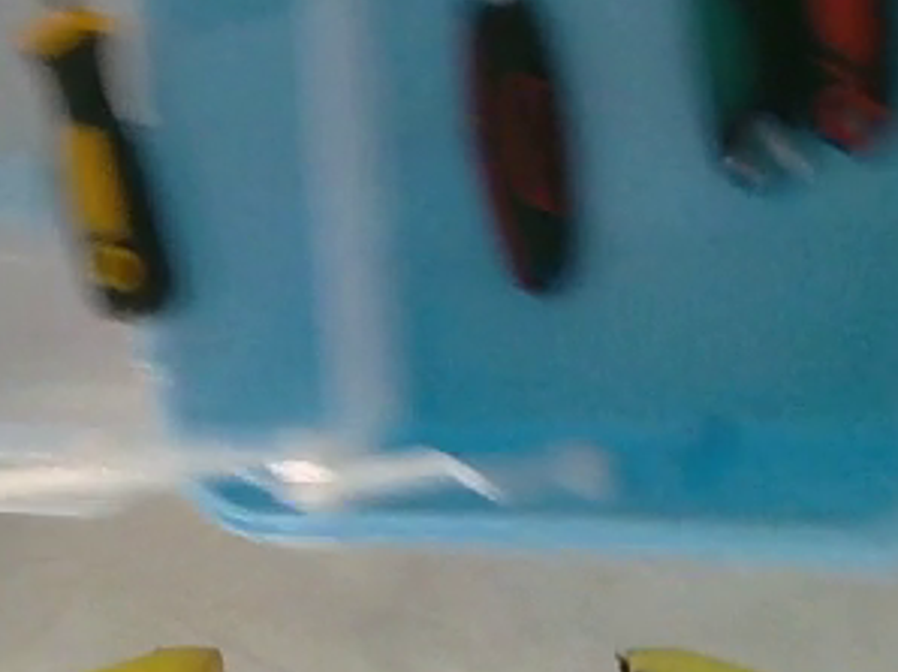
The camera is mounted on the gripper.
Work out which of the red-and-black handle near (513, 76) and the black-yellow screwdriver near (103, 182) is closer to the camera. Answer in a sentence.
In this photo, of the red-and-black handle near (513, 76) and the black-yellow screwdriver near (103, 182), the one closer to the camera is the black-yellow screwdriver.
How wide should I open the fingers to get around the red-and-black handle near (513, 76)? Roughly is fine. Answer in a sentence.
The width of the red-and-black handle near (513, 76) is 2 centimeters.
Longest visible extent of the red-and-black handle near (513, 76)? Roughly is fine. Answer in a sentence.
The estimated length of the red-and-black handle near (513, 76) is 6 centimeters.
